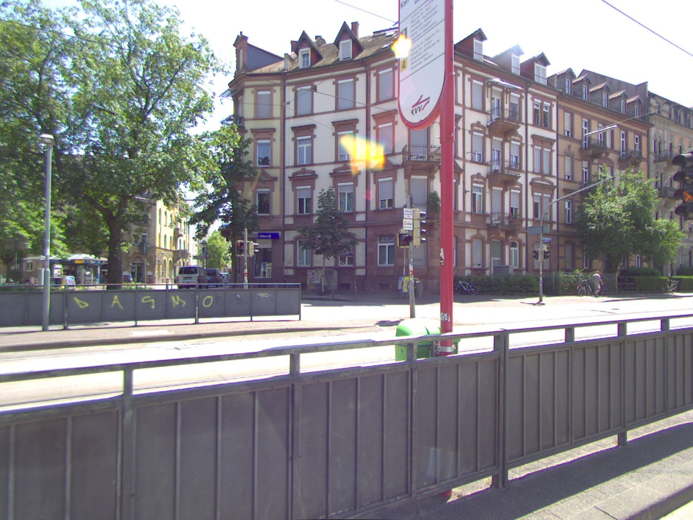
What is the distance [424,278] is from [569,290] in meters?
10.0

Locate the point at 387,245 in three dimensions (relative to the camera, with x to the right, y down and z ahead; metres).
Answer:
(2.88, -0.94, 29.50)

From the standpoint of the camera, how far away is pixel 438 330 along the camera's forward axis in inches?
410

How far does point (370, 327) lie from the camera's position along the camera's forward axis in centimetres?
1091

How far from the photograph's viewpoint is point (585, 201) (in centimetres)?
3208

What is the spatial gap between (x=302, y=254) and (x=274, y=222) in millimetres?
3148

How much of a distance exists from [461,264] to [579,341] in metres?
21.2

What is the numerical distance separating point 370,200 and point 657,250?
20766mm

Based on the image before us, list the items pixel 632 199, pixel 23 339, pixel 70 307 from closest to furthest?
pixel 23 339 < pixel 70 307 < pixel 632 199

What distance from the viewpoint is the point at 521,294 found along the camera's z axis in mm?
26159

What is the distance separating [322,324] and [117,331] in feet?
15.1

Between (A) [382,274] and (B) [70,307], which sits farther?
(A) [382,274]

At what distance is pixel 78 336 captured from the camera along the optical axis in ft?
27.0

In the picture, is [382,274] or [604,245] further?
[604,245]

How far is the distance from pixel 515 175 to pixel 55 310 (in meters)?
31.5

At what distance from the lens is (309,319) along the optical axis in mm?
11588

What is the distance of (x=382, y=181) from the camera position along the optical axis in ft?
96.1

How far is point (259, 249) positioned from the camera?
4039cm

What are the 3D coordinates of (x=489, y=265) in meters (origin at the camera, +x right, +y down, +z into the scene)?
(10.64, 0.43, 31.74)

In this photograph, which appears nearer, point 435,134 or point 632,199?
point 435,134

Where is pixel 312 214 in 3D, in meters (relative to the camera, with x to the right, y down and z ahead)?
(-2.54, -3.20, 31.48)

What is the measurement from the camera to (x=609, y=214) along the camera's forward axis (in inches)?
1207

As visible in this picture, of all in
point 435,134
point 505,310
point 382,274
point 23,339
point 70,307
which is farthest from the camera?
point 382,274
